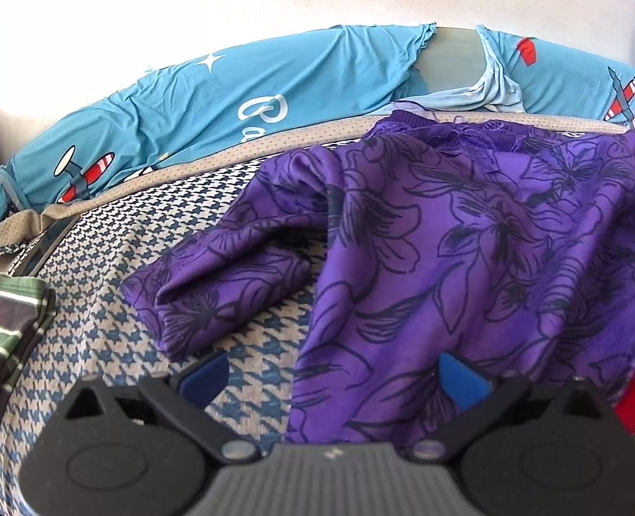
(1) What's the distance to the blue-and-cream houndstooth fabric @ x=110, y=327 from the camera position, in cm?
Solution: It's 24.1 cm away.
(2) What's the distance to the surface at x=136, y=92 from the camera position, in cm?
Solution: It's 42.7 cm away.
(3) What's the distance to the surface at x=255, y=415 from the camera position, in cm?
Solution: It's 17.2 cm away.
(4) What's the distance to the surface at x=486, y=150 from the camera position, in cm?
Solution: It's 28.3 cm away.
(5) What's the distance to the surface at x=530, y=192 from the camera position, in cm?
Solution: It's 24.0 cm away.
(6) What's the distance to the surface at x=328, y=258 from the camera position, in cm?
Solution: It's 19.1 cm away.
